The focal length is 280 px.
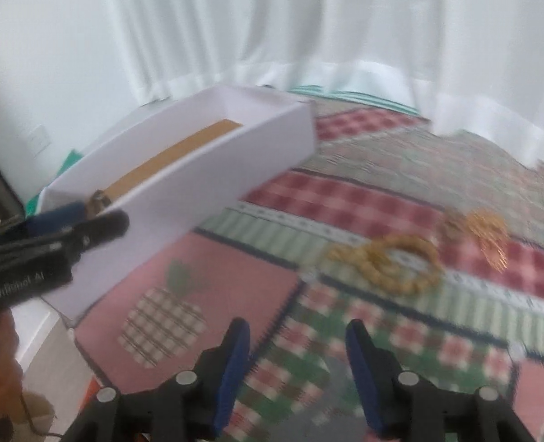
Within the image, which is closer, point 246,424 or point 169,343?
point 246,424

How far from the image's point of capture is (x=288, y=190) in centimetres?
40.8

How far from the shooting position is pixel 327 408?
193 mm

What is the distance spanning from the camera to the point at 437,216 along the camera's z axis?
0.316 m

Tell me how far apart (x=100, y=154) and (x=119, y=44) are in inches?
29.27

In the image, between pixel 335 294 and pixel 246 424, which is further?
pixel 335 294

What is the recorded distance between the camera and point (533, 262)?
9.07 inches

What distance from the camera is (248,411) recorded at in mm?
200

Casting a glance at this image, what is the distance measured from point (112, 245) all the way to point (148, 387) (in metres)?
0.182

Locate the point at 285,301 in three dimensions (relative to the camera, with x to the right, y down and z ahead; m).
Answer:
(0.013, 0.083, 0.279)

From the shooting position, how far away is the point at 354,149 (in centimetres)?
45.6

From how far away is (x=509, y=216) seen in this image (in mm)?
288

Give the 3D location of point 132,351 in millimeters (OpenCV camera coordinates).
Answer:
(-164, 144, 263)

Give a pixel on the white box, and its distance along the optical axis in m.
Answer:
[229, 174], 0.383 m

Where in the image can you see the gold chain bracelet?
[396,267]

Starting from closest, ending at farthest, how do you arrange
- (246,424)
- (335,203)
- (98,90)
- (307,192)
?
(246,424)
(335,203)
(307,192)
(98,90)

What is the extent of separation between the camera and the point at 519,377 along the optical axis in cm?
15.1

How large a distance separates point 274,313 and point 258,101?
39.8 cm

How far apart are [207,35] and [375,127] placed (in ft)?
1.854
